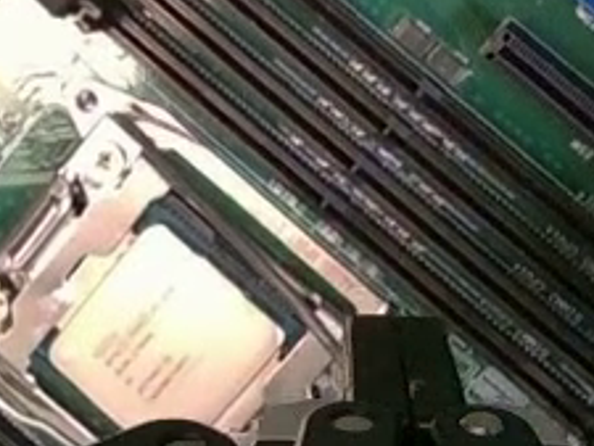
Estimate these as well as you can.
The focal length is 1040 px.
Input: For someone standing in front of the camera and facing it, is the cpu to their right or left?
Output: Right.
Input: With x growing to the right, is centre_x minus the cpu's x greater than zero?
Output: Yes.
